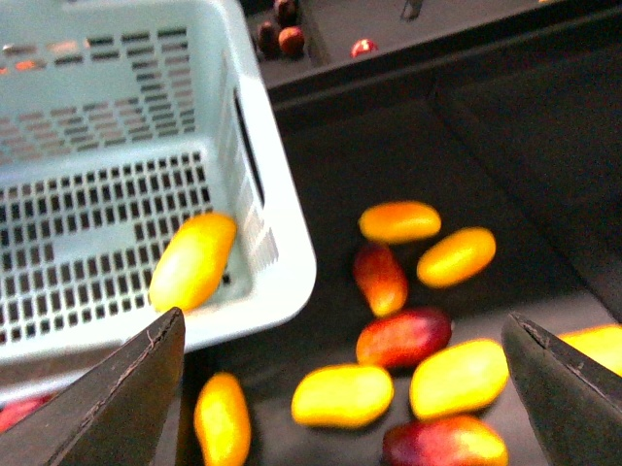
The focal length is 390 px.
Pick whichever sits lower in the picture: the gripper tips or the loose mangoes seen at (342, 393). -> The loose mangoes seen at (342, 393).
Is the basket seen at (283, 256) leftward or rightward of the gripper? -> Left.
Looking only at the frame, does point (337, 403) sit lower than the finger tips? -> Yes.
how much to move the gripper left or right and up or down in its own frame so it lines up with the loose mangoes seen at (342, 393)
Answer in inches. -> 1 in to the right, then 11 in down.
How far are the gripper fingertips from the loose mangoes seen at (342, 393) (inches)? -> 13 in.
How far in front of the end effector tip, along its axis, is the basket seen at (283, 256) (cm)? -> 14 cm.
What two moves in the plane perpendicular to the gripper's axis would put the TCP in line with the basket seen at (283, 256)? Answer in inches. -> 1 in to the left, then 3 in down.
